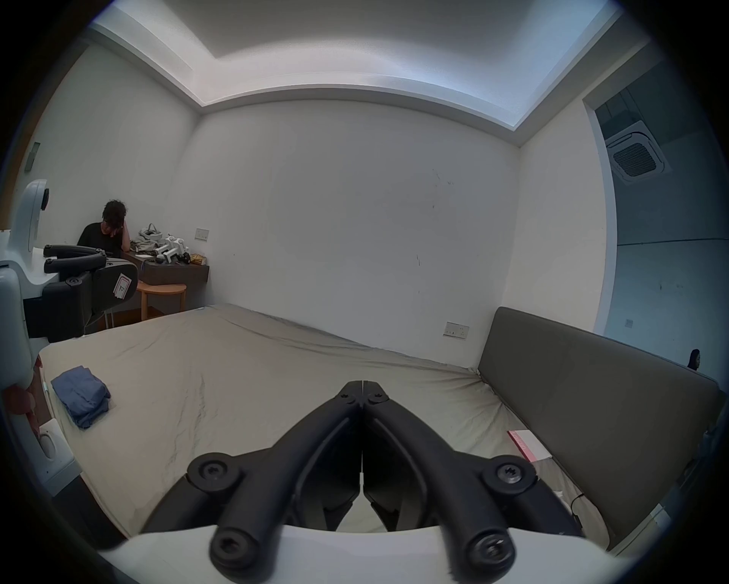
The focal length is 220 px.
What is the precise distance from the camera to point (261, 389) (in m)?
0.68

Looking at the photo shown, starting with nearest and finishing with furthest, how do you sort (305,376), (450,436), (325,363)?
(450,436) < (305,376) < (325,363)

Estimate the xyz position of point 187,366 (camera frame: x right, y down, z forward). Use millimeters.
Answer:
(-688, 288, 616)

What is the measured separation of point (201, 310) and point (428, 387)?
58.51 inches

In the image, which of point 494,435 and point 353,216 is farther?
point 353,216

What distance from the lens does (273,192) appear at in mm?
1420

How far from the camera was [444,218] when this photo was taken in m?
1.35

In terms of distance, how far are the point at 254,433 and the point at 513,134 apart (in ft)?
7.59

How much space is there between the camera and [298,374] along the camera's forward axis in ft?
2.84

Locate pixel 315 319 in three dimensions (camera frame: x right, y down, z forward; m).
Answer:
(-0.343, 0.193, 1.471)

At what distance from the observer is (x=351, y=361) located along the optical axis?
114.8 cm

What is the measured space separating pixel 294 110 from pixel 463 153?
1.45 m

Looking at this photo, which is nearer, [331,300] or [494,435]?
[494,435]

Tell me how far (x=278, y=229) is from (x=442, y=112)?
1.56m

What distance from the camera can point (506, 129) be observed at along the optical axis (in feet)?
3.65

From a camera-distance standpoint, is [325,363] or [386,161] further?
[386,161]

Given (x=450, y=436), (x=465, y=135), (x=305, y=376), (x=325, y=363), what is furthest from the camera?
(x=465, y=135)

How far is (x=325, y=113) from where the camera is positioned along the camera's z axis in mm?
1338

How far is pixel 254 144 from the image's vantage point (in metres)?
1.40

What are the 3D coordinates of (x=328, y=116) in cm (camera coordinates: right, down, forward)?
(-29.3, -140.6, 133.9)

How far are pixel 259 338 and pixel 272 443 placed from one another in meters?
0.73

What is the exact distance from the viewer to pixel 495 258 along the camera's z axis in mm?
1339

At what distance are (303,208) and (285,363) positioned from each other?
104.8 cm
